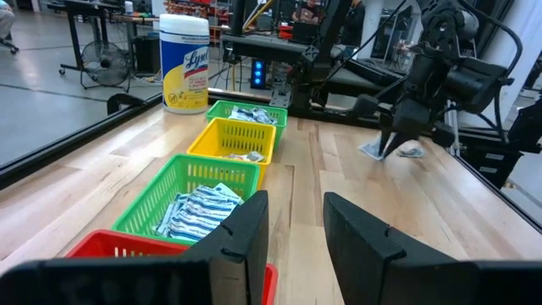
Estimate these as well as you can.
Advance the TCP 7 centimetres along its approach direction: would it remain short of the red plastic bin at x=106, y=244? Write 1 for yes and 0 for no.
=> 1
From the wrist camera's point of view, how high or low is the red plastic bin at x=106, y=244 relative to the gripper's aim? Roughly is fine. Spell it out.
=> down: nine centimetres
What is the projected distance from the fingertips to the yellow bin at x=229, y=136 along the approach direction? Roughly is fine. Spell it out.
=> forty centimetres
